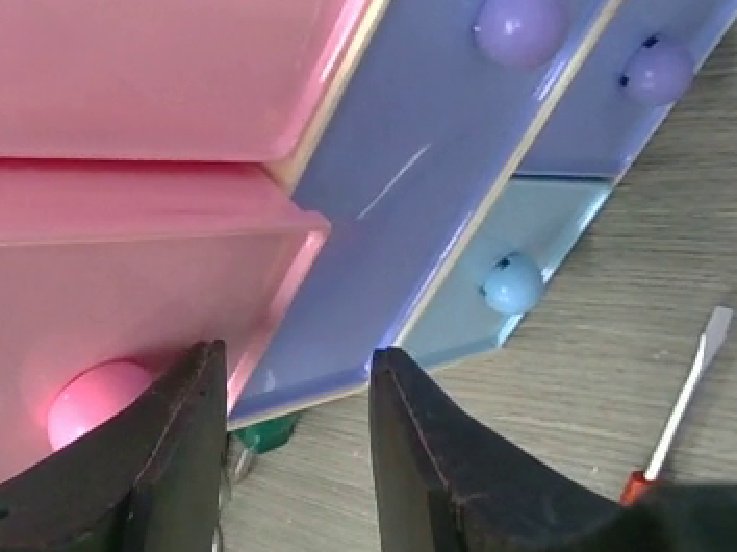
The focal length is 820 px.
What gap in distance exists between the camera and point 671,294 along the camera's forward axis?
10.70 inches

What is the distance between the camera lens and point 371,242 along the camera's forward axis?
0.191 m

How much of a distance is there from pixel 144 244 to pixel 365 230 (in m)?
0.074

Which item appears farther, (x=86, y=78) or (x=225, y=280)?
(x=225, y=280)

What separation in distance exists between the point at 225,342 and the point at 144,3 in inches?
2.54

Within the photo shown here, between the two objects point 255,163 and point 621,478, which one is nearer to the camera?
point 255,163

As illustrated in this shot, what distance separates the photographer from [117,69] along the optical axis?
110mm

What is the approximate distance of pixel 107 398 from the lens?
0.124 m

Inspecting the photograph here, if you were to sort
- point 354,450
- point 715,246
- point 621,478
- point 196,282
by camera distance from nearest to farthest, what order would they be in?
point 196,282 → point 715,246 → point 621,478 → point 354,450

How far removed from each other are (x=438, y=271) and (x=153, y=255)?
115mm

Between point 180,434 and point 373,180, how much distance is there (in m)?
0.089

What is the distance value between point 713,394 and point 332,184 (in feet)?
0.538

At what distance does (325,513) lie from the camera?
1.213ft

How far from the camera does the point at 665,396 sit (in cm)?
27.5

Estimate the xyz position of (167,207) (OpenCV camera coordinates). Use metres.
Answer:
(-0.031, -0.010, 0.123)

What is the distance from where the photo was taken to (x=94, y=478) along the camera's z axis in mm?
83

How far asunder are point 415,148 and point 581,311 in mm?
135

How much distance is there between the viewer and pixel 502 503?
7.6cm

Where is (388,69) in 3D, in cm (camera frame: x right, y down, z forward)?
(0.4, -3.9, 15.3)

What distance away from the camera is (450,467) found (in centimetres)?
8.8

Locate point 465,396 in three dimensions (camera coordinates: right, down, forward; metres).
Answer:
(0.037, 0.047, 0.322)

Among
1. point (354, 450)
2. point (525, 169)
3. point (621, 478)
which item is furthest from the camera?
point (354, 450)

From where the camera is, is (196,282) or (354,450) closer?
(196,282)
